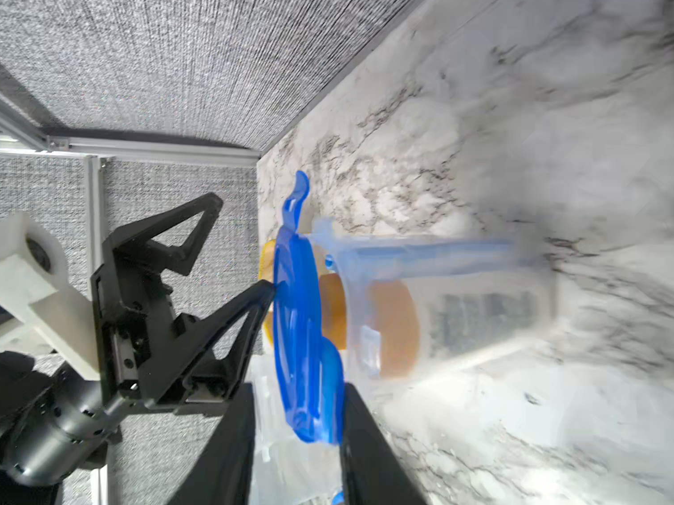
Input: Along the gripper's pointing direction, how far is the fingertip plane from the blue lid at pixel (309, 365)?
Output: 0.8 cm.
